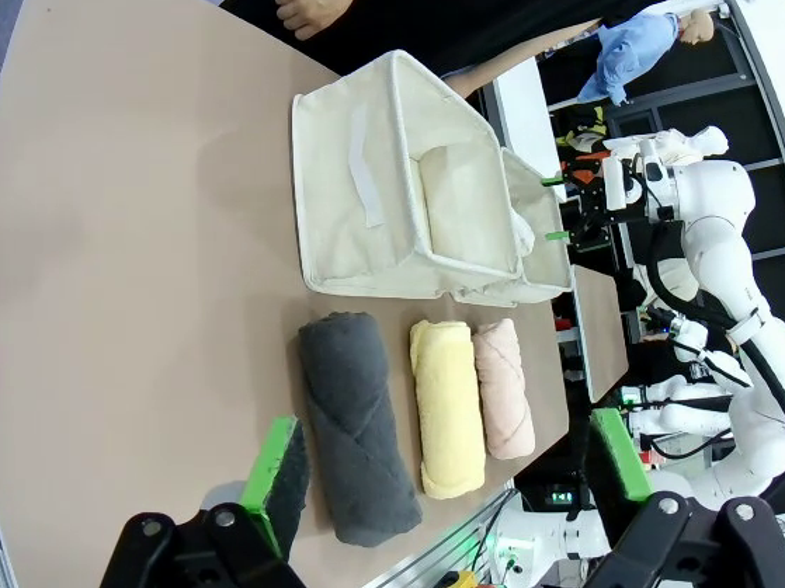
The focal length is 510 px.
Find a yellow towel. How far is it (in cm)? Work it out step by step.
Pixel: (443, 357)
Opposite edges: (440, 323), (456, 496)
Span in the image = √((456 − 440)² + (496 − 323)²) = 174 px
Real span ≈ 20.7 cm
Distance = focal length × real span ÷ span in the image = 510 × 20.7 ÷ 174 = 60.7 cm
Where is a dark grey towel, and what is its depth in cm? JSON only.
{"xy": [371, 494], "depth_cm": 40.8}
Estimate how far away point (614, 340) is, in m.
2.663
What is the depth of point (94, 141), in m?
0.299
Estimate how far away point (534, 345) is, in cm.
106.3
